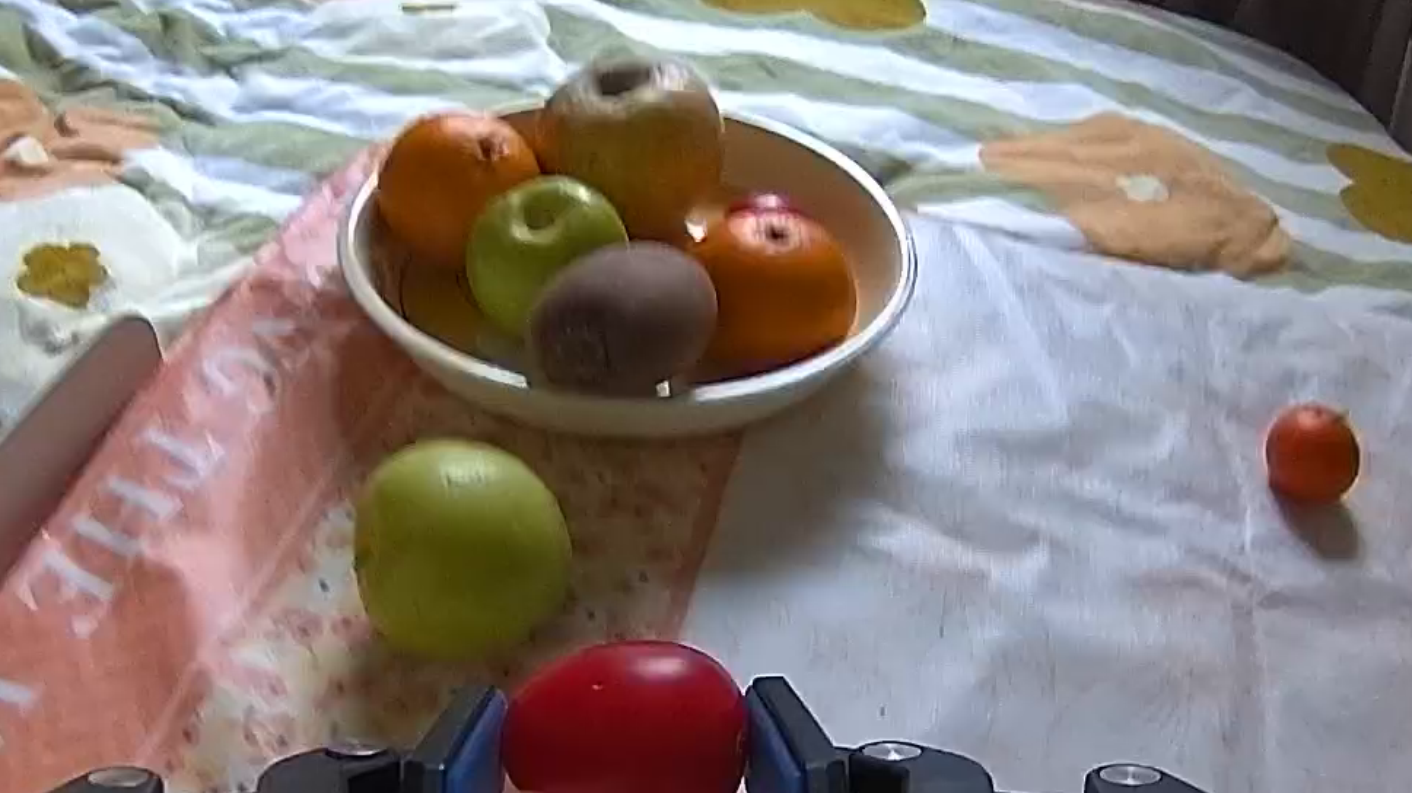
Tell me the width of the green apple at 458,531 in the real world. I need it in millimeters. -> About 53 mm
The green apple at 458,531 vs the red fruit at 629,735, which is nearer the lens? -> The red fruit
